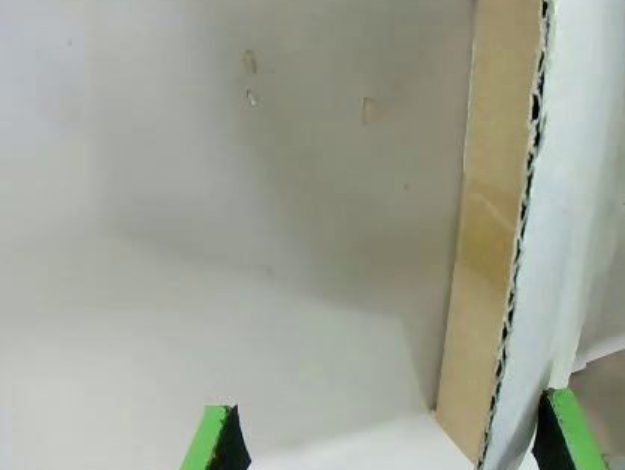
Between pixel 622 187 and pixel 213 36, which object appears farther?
pixel 622 187

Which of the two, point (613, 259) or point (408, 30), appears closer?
point (408, 30)

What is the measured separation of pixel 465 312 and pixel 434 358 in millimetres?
42

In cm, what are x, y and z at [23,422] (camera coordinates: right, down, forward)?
(-14.1, 8.7, 22.4)

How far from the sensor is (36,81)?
0.18m

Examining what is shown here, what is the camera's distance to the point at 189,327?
0.788 feet

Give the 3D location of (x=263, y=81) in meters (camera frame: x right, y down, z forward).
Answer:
(-0.021, -0.063, 0.217)

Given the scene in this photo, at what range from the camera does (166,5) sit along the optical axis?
0.19 metres

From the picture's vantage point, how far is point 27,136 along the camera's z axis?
190 millimetres

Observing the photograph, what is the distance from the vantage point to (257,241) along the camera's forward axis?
9.40 inches

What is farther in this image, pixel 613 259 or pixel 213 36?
pixel 613 259

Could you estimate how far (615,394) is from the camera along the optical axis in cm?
31.2

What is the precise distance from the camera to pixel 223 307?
244 mm

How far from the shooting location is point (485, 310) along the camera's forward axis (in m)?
0.26

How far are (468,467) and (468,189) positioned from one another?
21.4 cm

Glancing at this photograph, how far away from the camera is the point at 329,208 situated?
0.25 metres

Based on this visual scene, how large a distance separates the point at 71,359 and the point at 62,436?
0.04m

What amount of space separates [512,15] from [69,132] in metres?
0.19

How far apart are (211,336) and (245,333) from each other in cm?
1.7

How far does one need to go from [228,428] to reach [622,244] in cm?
30.9

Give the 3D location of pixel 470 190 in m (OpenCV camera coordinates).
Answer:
(0.078, -0.023, 0.260)
